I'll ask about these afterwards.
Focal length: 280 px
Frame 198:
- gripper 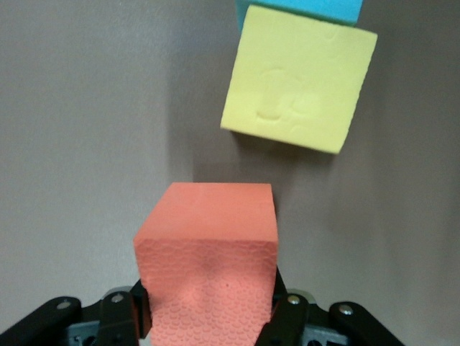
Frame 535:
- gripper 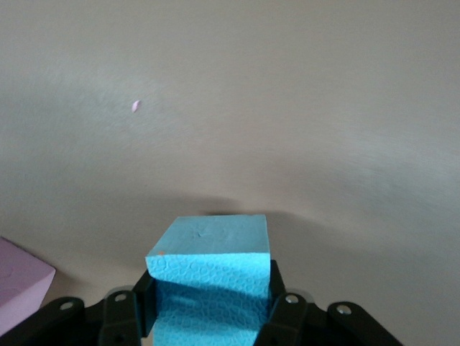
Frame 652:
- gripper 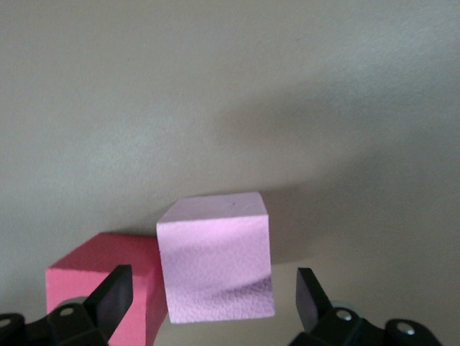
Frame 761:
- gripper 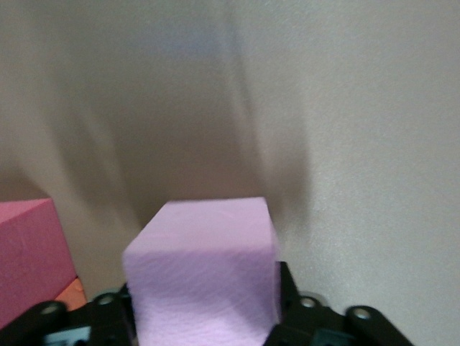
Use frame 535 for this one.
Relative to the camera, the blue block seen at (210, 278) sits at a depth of 0.128 meters.
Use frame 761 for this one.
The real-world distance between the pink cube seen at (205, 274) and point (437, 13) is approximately 0.159 meters.
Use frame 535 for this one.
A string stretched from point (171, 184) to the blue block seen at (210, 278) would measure 0.111 meters.
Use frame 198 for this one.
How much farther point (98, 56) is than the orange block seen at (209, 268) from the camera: 0.068 meters.
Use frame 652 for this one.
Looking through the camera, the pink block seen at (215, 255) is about 0.151 meters away.
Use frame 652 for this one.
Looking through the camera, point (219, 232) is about 0.149 meters away.
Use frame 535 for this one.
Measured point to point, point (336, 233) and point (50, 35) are 0.274 meters apart.
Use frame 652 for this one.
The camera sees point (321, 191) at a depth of 0.207 meters.
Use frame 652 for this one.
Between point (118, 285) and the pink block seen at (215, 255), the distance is 0.050 meters.
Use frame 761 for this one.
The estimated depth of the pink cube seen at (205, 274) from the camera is 0.114 meters.
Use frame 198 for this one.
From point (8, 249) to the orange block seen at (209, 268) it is 0.180 meters.
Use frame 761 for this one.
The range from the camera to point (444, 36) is 0.132 meters.
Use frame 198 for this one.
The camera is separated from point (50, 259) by 0.207 meters.
